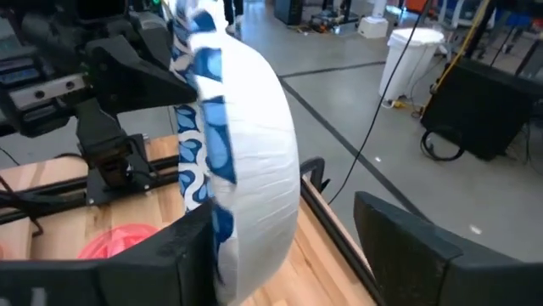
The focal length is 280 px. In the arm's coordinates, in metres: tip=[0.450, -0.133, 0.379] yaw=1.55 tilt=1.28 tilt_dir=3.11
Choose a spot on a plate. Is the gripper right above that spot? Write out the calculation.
Plate: pixel (246, 145)
Spot straight below the gripper: below the picture
Offset right in the picture ≈ -0.019 m
Offset up in the picture ≈ -0.014 m (measured parallel to the ground, though from here the point appears above the landing spot)
Picture right, in the arm's axes = (cos(yaw), sin(yaw)) = (cos(1.55), sin(1.55)) = (0.021, 1.000)
Picture up, in the arm's axes = (-sin(yaw), cos(yaw)) = (-1.000, 0.021)
Move = offset right · picture right + offset up · picture up = -0.019 · (0.021, 1.000) + (-0.014) · (-1.000, 0.021) = (0.014, -0.019) m
Target = tip + move = (0.450, -0.133) + (0.014, -0.019) = (0.464, -0.152) m
Distance to move = √(0.014² + (-0.019)²) = 0.024 m
Lined up (within 0.02 m)? 0.024 ≥ 0.02, so no
